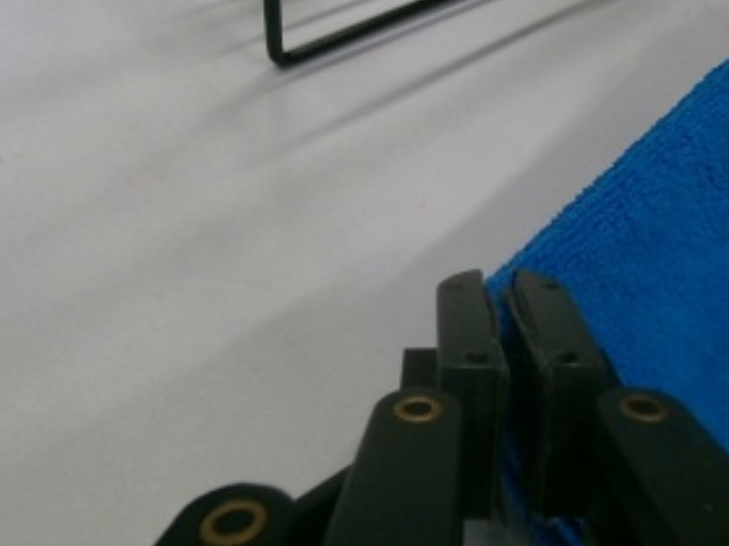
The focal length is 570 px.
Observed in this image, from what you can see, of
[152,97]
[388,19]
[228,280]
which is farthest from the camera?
[388,19]

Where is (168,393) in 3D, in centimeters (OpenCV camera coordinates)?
(-3.9, 2.5, 12.1)

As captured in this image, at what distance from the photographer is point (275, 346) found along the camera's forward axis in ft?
0.420

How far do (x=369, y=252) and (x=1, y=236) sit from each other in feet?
0.264

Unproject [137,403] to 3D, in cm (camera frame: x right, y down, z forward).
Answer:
(-4.5, 2.6, 11.9)

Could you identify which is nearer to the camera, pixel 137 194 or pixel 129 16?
pixel 137 194

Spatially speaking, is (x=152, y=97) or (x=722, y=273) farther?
(x=152, y=97)

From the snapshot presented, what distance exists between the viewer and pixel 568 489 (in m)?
0.074

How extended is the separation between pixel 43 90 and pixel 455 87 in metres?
0.112

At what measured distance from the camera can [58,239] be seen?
13.6 centimetres

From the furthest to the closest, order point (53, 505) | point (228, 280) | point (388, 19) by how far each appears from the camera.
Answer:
point (388, 19) → point (228, 280) → point (53, 505)

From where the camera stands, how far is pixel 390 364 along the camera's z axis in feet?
0.421

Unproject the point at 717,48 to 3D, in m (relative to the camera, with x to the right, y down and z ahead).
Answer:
(0.137, -0.088, 0.206)

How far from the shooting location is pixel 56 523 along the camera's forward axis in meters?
0.108

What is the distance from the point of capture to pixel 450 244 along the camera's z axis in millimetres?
147

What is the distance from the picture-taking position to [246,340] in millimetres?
128

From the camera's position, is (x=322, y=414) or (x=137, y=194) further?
(x=137, y=194)

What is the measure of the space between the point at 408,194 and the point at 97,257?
2.96 inches

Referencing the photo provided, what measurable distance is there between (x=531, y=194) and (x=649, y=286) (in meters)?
0.050

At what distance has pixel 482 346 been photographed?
0.079 meters

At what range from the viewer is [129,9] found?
0.175 m

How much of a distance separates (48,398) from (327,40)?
122mm

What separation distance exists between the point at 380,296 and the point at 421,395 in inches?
2.61
